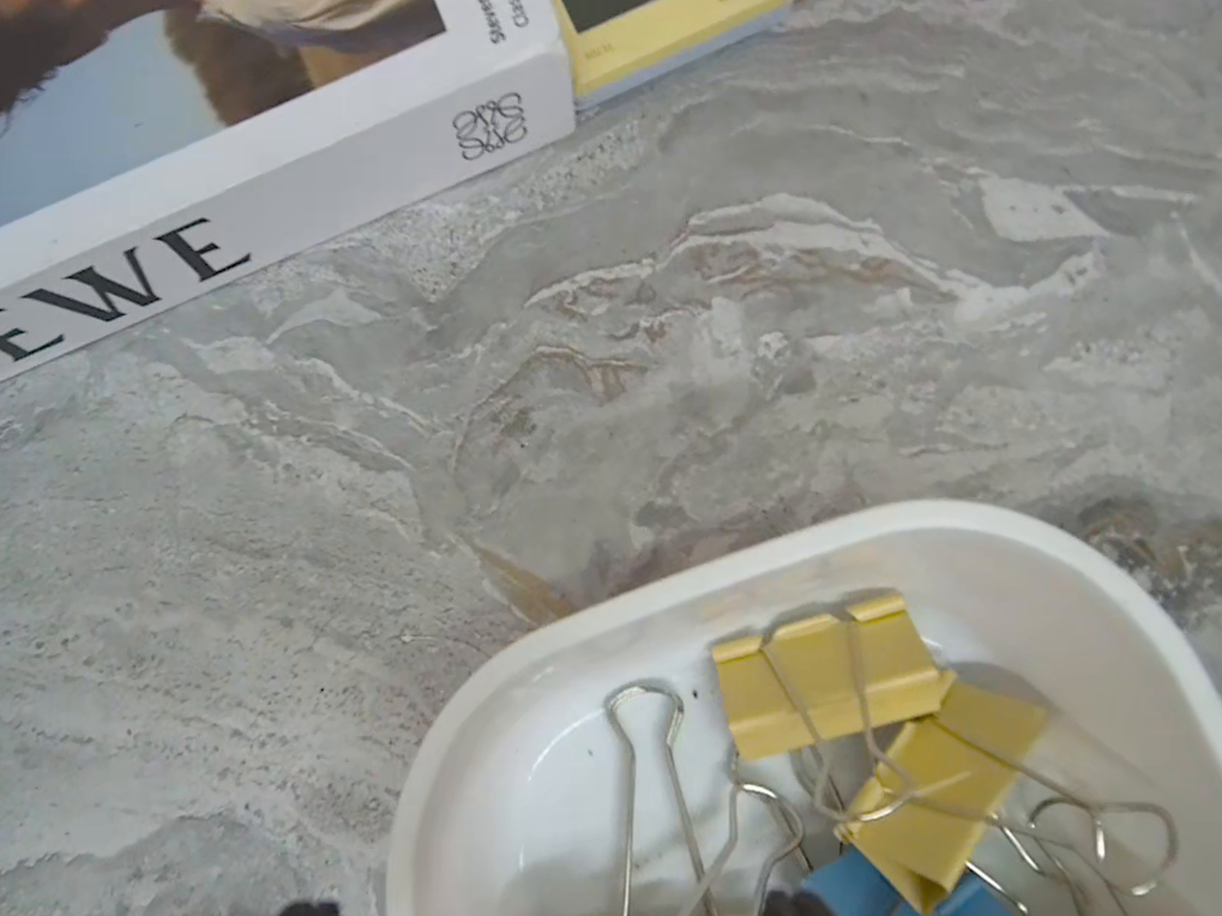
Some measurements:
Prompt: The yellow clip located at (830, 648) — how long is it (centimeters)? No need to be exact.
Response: Approximately 5 cm.

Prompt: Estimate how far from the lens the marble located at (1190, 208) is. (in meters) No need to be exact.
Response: Close to 0.23 m.

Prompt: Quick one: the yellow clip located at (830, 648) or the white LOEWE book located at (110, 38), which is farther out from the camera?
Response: The white LOEWE book is deeper.

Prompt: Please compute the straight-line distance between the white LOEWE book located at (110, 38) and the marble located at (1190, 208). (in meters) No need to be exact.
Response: Straight line: 0.32 m.

